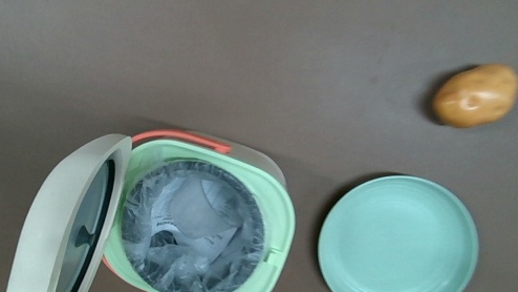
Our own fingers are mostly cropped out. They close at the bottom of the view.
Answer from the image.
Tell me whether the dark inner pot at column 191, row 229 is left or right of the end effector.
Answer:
Left
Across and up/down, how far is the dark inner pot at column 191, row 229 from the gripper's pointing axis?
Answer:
1.0 in left, 1.9 in down
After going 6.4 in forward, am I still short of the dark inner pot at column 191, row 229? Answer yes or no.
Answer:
Yes
